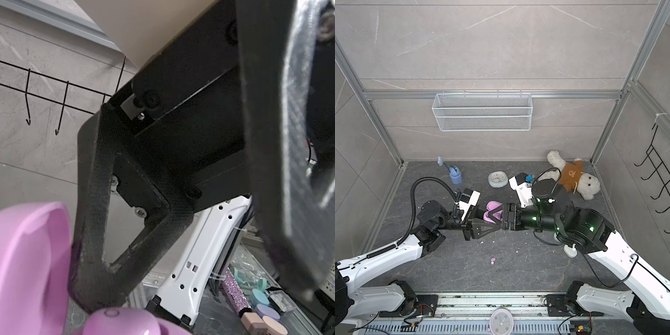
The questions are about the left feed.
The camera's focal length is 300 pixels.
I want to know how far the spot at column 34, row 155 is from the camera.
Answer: 0.616 meters
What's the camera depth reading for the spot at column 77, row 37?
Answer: 0.577 meters
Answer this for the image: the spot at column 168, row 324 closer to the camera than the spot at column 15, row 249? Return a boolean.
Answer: False
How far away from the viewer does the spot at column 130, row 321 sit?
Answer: 0.074 meters
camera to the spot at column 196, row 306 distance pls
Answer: 0.405 meters
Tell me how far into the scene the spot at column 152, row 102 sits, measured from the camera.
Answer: 0.125 meters
